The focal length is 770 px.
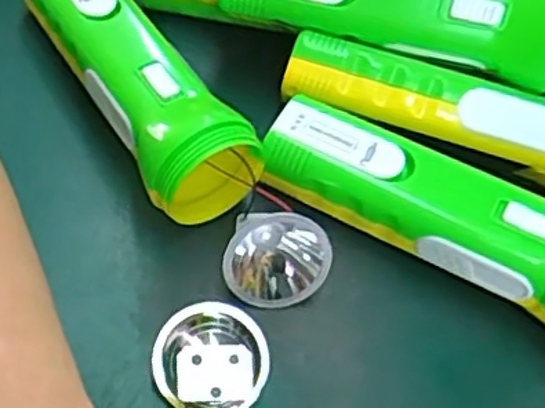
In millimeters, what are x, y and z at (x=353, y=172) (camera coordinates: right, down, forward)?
(34, -13, 348)

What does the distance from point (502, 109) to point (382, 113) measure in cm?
5.2

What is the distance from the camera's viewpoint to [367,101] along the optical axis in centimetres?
37.2

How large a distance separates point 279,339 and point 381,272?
0.196 feet

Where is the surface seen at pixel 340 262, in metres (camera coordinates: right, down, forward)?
(0.029, 0.026, 0.355)

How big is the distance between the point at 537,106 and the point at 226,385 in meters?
0.194

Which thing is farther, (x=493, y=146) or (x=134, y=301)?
(x=493, y=146)

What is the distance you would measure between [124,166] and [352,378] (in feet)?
0.449

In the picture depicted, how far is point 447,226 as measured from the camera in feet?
1.118

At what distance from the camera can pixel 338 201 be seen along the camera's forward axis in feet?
1.164

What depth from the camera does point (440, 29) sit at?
1.214 ft

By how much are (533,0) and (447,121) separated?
0.063 m

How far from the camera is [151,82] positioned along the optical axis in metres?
0.345

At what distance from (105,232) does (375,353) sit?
129mm

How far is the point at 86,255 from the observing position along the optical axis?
1.113 feet

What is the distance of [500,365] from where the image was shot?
0.345 m

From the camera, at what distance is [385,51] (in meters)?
0.376

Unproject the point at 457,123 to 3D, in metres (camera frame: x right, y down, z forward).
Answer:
(0.082, -0.036, 0.371)

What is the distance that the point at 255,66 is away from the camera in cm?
40.9
